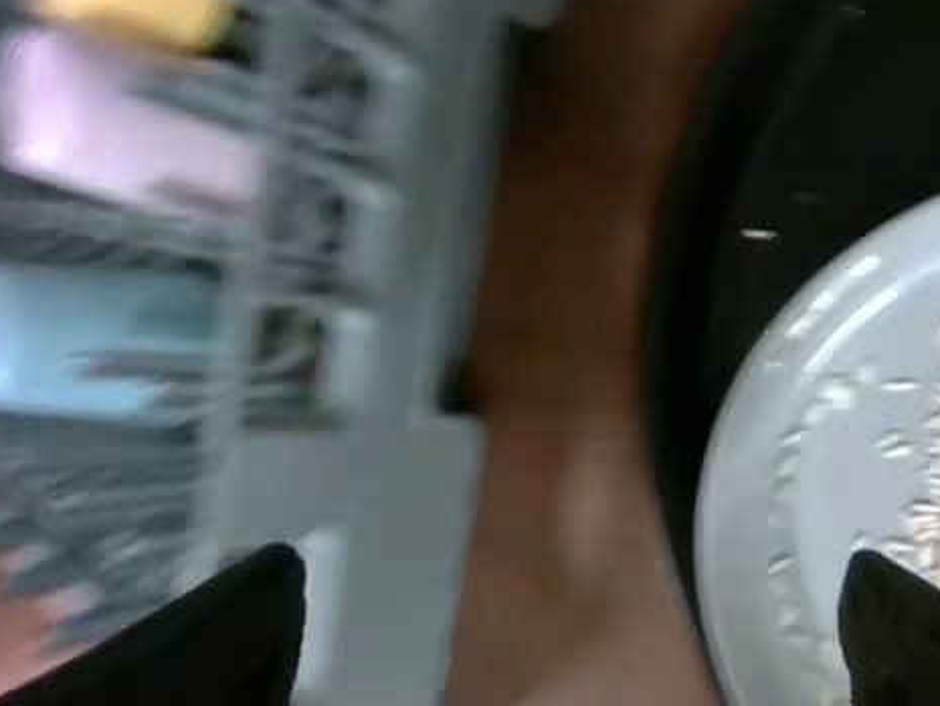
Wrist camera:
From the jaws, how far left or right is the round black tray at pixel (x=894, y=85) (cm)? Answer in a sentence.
Relative to the jaws, the side-to-side position of the round black tray at pixel (x=894, y=85) is 9.3 centimetres right.
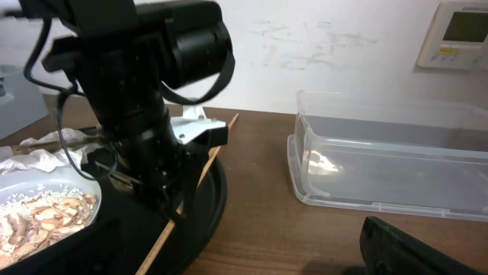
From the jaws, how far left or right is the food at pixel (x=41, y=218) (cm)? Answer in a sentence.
Relative to the jaws, the side-to-side position of the food at pixel (x=41, y=218) is 23.7 centimetres left.
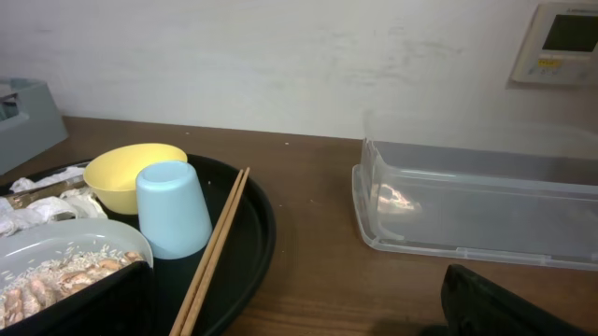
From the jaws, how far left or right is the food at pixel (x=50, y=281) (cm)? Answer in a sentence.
Relative to the jaws, the side-to-side position of the food at pixel (x=50, y=281) is 22.3 centimetres left.
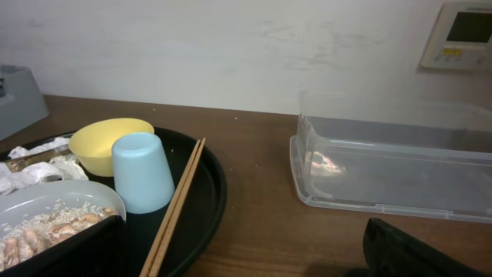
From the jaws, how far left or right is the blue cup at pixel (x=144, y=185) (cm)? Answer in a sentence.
Relative to the jaws, the side-to-side position of the blue cup at pixel (x=144, y=185) is 12.2 centimetres left.
